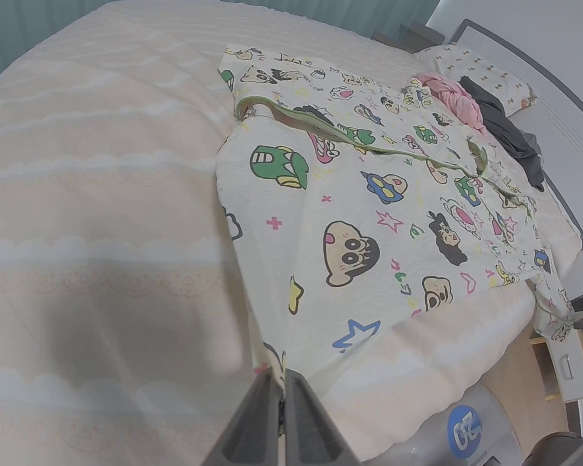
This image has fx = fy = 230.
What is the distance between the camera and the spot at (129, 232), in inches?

4.5 inches

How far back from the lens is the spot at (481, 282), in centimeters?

18.2 centimeters

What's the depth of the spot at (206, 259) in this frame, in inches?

4.7 inches

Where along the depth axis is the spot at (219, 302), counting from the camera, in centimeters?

11.0 centimeters

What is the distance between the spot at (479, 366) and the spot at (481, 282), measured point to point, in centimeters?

7.7 centimeters

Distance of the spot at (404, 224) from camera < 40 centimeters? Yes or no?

yes

